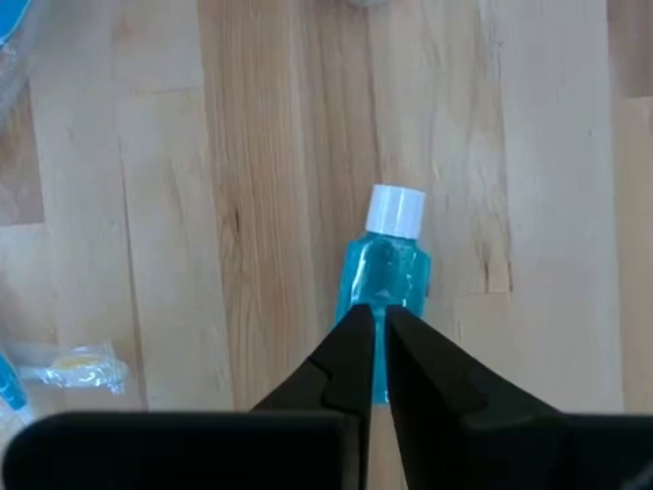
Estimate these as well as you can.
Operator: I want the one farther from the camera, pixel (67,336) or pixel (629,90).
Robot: pixel (67,336)
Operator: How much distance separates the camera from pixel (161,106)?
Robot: 20.7cm
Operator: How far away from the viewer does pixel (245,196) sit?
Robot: 20.4cm
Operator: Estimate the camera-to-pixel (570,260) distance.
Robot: 18.7cm
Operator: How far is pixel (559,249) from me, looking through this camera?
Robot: 18.7cm
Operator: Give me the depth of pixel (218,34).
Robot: 20.2cm
